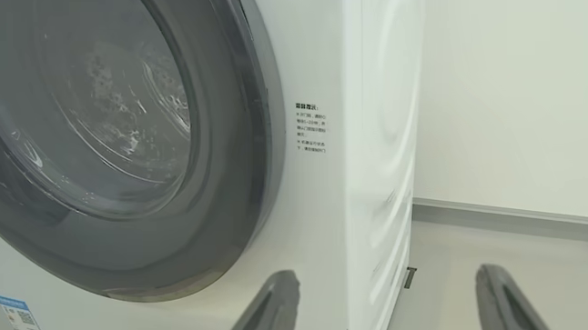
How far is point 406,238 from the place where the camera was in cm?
85.6

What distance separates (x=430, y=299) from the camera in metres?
0.85

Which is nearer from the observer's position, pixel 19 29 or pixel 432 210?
pixel 19 29

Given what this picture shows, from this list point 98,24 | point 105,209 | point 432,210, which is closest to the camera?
point 98,24

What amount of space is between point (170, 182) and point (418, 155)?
65.8 centimetres

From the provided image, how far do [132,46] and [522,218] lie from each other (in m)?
1.01

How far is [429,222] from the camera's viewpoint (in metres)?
1.14

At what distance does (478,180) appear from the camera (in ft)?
3.38

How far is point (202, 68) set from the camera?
16.76 inches

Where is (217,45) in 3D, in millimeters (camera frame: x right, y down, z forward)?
(-59, -94, 399)

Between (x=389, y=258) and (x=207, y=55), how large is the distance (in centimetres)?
42.0

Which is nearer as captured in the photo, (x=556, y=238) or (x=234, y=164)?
(x=234, y=164)

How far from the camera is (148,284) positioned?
54.7 centimetres

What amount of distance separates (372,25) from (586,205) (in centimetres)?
81.9

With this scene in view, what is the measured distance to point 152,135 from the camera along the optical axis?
1.867 feet

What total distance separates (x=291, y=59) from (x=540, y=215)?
860mm

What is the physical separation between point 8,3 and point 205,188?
0.952 feet

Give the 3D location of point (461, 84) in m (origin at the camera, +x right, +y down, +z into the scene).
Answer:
(0.362, -0.179, 0.970)

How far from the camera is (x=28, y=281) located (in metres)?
0.70

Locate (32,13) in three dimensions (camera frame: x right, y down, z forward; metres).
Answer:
(-0.269, -0.156, 0.555)

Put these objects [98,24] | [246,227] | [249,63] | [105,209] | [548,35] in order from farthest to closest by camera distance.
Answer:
[548,35] → [105,209] → [98,24] → [246,227] → [249,63]

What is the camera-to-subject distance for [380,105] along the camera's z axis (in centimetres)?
51.9

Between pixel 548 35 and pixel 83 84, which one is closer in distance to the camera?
pixel 83 84
